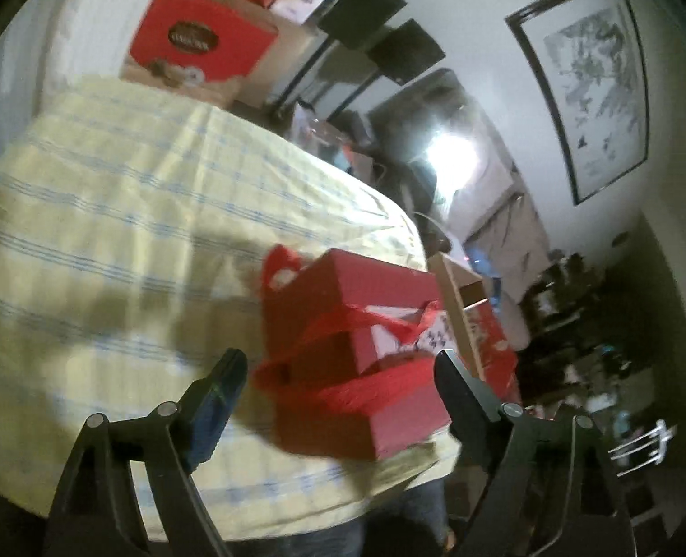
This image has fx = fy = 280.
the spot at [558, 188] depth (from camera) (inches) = 60.1
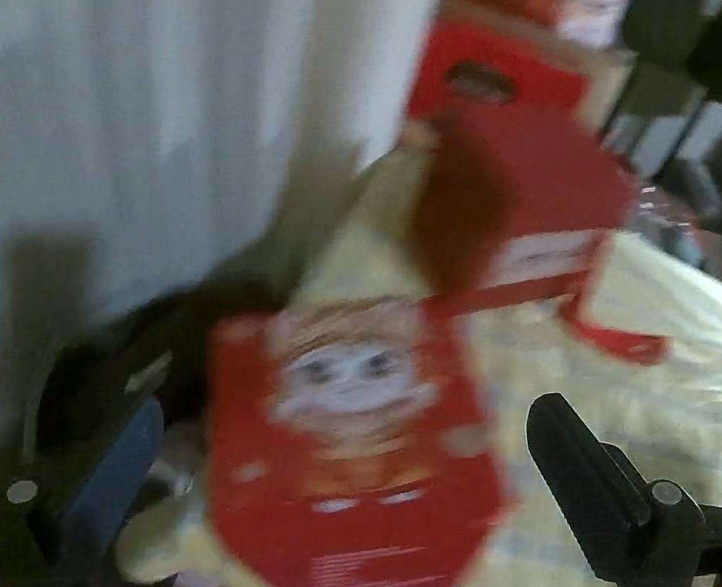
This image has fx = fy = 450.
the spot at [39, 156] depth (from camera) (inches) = 10.7
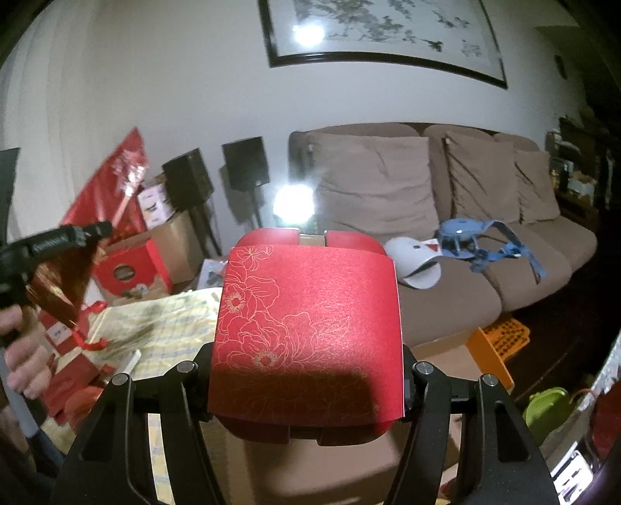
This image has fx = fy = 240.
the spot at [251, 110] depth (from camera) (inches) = 39.9
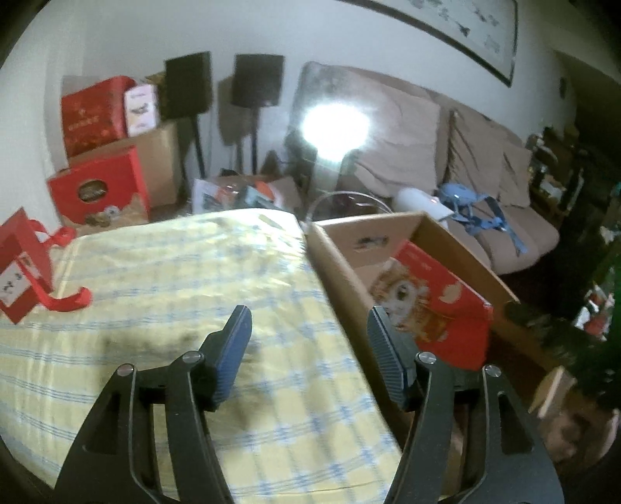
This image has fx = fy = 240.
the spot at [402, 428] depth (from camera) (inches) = 6.9
